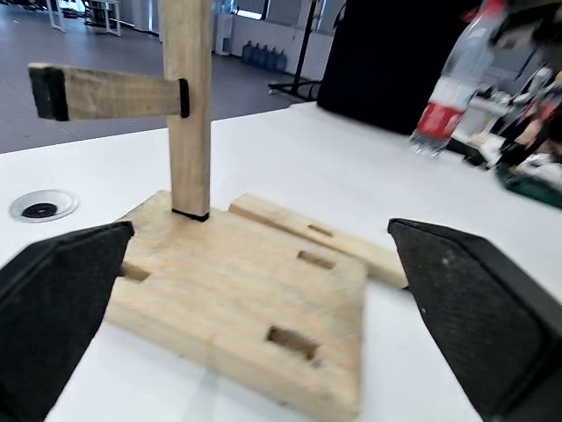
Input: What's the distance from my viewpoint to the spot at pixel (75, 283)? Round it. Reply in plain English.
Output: That's 7 centimeters.
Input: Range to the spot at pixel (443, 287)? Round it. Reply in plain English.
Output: Somewhere near 7 centimeters.
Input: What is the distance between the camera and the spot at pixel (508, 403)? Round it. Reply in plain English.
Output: 5 centimeters, roughly.
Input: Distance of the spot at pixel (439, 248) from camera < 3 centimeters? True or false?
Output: False.
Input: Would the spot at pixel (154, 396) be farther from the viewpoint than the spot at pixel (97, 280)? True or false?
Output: True.
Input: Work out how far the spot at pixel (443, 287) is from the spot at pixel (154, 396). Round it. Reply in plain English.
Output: Close to 14 centimeters.
